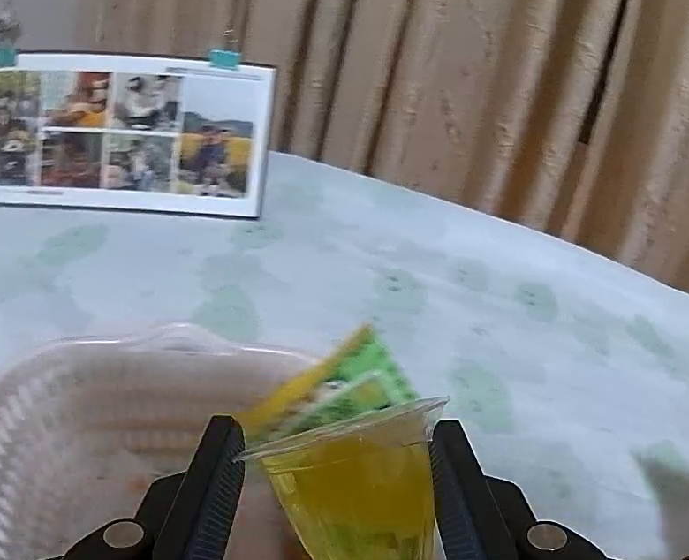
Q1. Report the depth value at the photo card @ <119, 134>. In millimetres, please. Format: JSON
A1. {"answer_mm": 445}

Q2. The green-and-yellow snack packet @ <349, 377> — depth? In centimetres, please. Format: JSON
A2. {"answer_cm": 21.5}

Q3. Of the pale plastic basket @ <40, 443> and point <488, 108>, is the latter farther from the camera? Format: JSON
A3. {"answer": true}

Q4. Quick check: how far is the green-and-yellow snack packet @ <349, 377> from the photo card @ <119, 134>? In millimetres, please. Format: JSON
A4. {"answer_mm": 350}

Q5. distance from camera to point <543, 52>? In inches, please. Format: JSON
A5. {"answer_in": 31.5}

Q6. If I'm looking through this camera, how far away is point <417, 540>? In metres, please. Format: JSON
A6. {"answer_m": 0.107}

